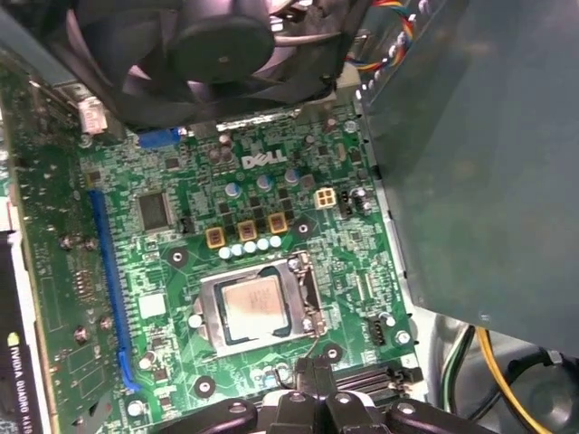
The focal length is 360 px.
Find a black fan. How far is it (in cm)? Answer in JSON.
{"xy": [227, 46], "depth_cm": 11.5}
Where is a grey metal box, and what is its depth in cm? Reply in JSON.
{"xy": [488, 136], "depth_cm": 12.6}
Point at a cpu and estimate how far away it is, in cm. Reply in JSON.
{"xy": [255, 308], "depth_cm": 20.3}
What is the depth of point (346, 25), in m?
0.12
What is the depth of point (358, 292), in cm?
21.5
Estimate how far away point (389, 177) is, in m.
0.22
